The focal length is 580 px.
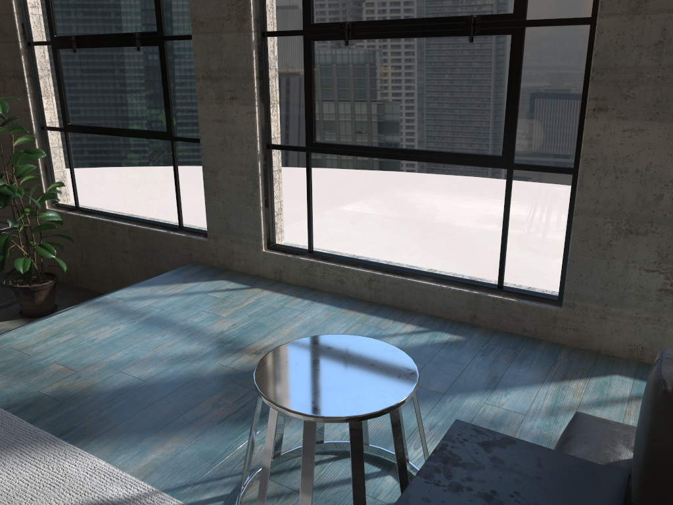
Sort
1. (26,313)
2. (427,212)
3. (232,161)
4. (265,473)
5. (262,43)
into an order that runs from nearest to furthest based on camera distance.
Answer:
(265,473) < (427,212) < (262,43) < (232,161) < (26,313)

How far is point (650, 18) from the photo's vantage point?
88.2 inches

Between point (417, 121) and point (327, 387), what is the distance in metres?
1.80

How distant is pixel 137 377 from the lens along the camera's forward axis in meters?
2.50

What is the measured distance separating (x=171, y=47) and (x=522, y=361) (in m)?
2.79

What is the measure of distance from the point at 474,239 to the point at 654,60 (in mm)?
1096

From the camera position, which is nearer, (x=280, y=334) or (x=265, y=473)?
(x=265, y=473)

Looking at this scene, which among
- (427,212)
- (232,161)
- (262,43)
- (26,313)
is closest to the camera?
(427,212)

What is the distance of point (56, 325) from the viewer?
300 centimetres

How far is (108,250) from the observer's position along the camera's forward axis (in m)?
4.46

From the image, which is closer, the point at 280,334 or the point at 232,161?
the point at 280,334

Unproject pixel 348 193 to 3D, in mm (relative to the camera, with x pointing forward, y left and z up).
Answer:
(3260, -68, 329)

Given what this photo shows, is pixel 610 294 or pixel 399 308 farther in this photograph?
pixel 399 308

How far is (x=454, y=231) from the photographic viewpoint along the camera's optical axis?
2.98 meters

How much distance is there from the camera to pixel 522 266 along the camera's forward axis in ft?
9.33

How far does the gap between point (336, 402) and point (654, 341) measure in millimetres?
1777

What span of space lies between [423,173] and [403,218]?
0.27 metres

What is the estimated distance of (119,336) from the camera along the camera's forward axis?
9.45 ft

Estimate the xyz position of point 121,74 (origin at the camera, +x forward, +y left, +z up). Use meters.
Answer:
(3.97, 1.47, 1.21)

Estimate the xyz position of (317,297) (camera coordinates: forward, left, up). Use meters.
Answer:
(3.34, 0.11, -0.26)

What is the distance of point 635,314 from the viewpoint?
2557 mm

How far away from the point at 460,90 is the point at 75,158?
3.11 metres

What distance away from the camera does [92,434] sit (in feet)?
6.93
